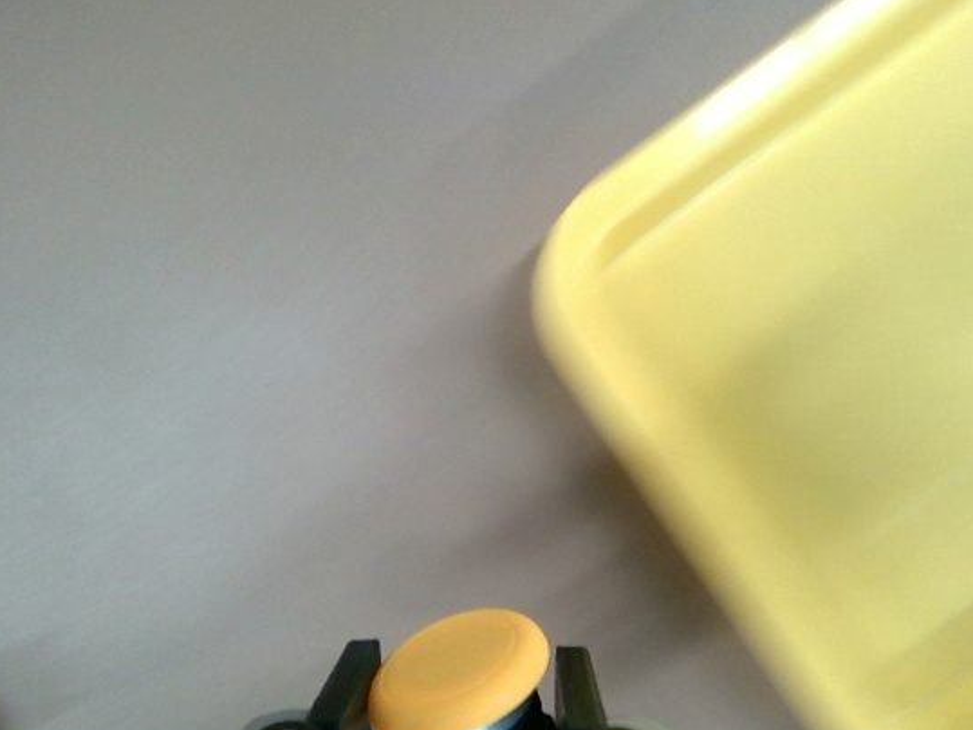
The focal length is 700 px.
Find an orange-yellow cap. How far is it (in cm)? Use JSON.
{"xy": [472, 667], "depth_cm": 14.1}
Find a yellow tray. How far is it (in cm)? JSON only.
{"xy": [813, 309], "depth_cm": 25.3}
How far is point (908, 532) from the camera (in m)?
0.268
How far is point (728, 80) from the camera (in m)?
0.240
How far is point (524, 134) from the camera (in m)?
0.237
